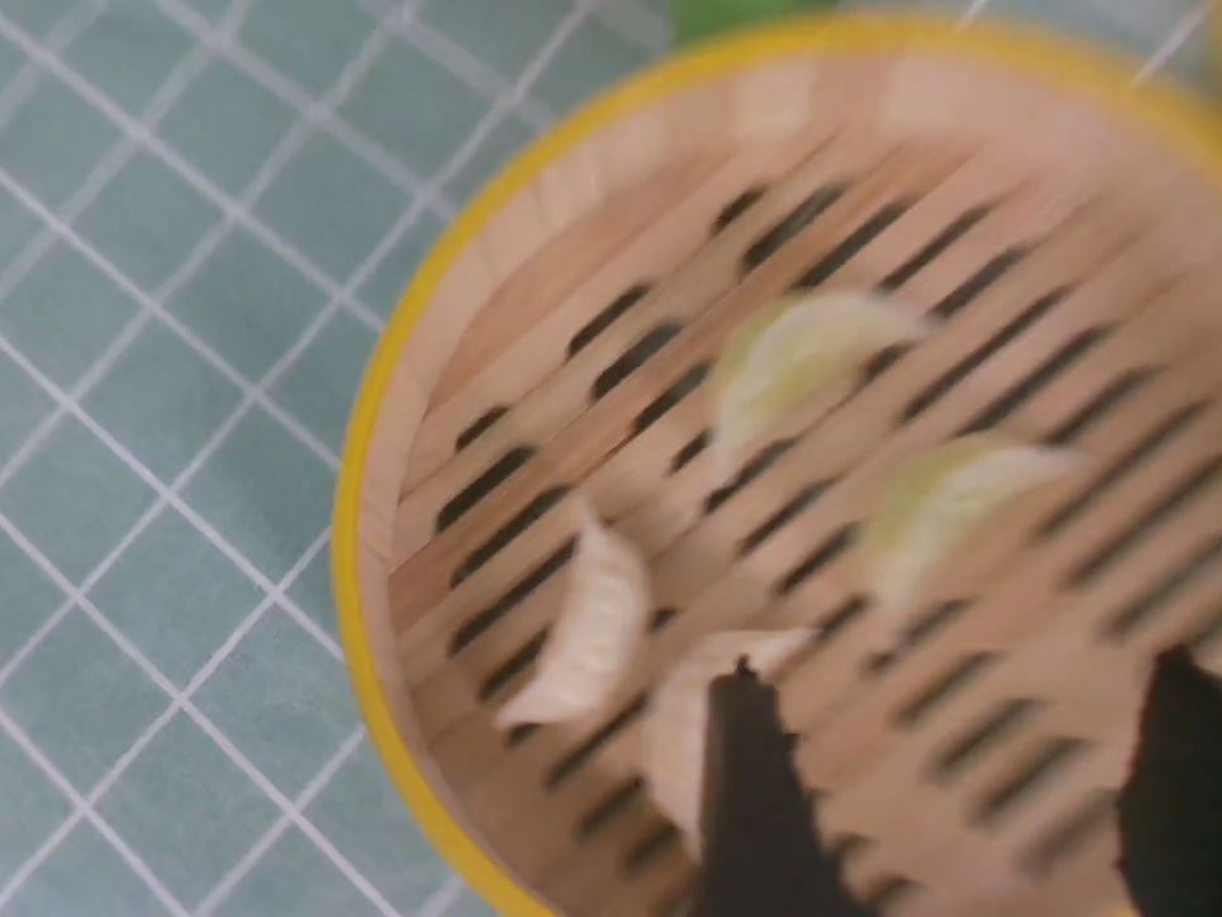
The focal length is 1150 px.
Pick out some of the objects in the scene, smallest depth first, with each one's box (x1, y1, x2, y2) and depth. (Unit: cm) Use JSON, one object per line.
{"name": "yellow object", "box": [860, 433, 1078, 630], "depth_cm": 24.6}
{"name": "white dumpling", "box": [496, 498, 650, 729], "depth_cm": 24.7}
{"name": "yellow object", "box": [712, 290, 931, 478], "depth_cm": 26.1}

